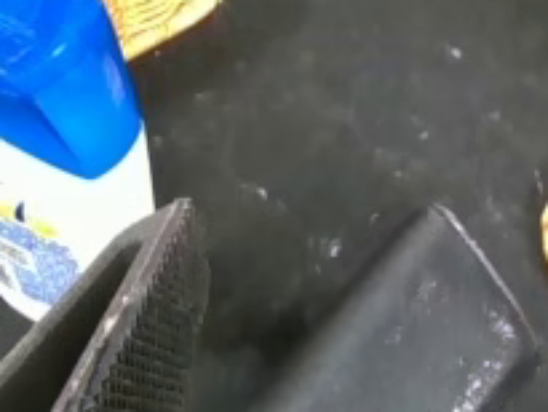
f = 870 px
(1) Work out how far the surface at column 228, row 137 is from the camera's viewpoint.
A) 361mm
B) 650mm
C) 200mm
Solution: A)
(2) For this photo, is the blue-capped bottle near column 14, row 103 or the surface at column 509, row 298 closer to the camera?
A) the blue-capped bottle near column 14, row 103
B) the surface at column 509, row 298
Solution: A)
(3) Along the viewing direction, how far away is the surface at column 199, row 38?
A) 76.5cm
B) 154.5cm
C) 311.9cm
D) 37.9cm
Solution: D)
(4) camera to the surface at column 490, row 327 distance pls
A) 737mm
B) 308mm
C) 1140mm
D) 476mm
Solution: B)
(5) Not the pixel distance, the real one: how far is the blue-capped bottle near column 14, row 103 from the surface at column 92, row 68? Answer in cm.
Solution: 1.6cm
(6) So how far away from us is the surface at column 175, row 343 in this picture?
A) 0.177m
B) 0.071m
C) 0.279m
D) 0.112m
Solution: D)
